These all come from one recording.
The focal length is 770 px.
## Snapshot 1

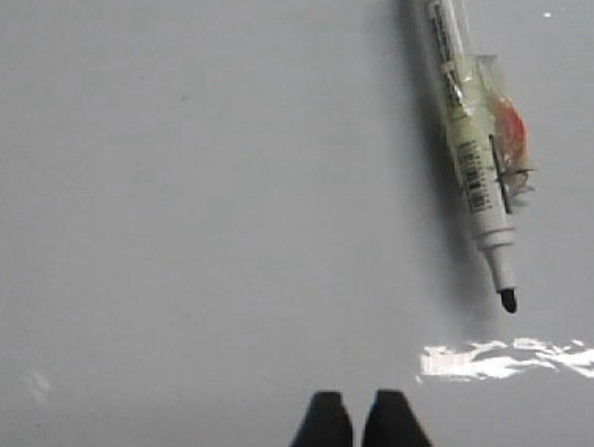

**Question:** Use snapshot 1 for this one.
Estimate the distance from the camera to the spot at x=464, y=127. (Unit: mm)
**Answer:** 263 mm

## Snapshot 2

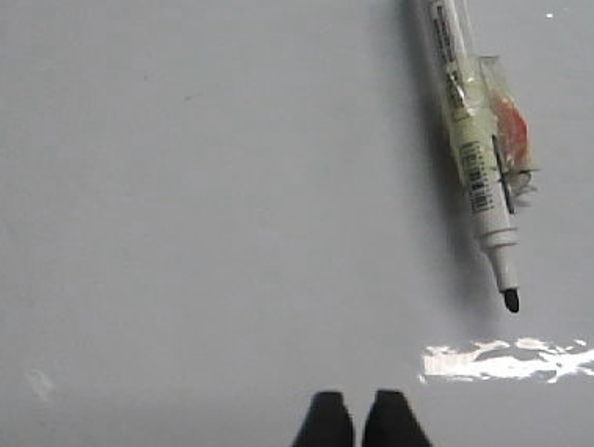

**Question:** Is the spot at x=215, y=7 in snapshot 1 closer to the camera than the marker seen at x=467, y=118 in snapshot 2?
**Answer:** no

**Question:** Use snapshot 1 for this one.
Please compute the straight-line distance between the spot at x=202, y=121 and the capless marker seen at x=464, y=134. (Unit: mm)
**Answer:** 99 mm

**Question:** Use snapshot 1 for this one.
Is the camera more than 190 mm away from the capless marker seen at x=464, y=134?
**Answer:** yes

